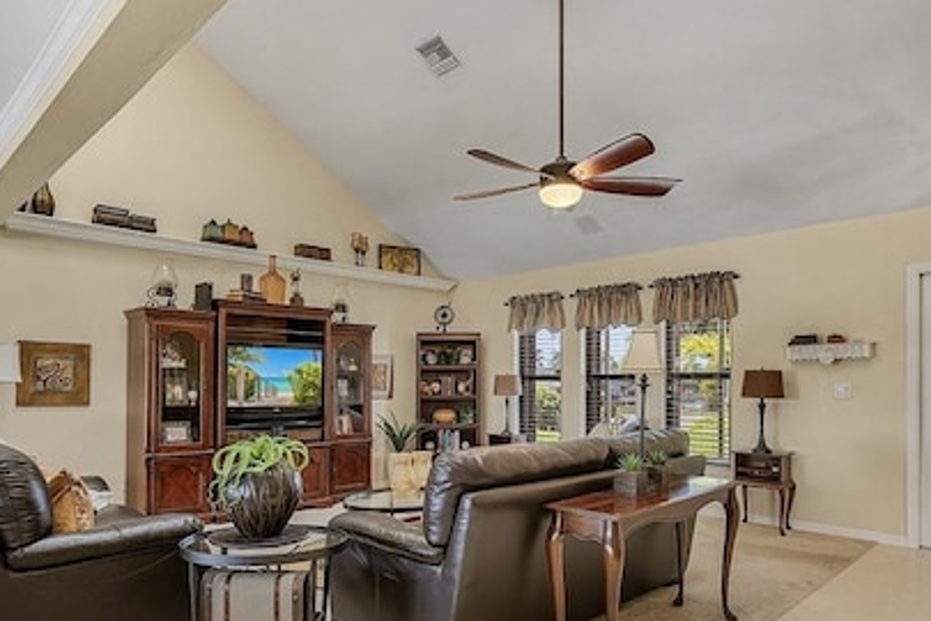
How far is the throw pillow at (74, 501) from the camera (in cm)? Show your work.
Opposite edges: (65, 469), (65, 533)
Real size ≈ 29.0 cm
Size in the image = 533 − 469 = 64 px
Focal length ≈ 640 px
Depth = focal length × real size ÷ size in the image = 640 × 29.0 ÷ 64 = 290.0 cm
